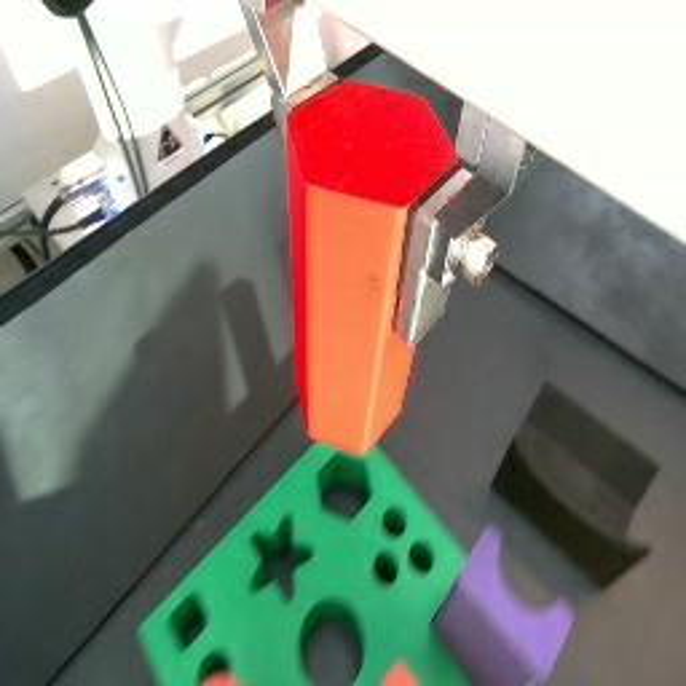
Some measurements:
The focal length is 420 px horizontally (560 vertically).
Along the camera's viewing axis, pixel (156, 625) is 0.34 m out.
Looking through the camera, the board near (215, 625) is about 0.33 m away.
By my estimate, pixel (60, 132) is 0.79 m from the camera.
